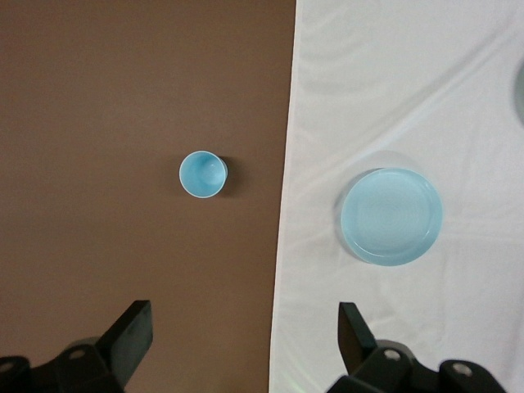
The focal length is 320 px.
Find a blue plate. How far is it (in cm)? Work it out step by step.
Position in the image: (392, 216)
Opposite edges: (340, 216), (442, 216)
Apparent span = 442 − 340 = 102 px
Actual span ≈ 19.0 cm
Distance from the camera = focal length × actual span / apparent span = 320 × 19.0 / 102 = 59.6 cm
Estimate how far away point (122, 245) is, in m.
0.623
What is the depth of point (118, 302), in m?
0.641
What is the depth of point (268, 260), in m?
0.616
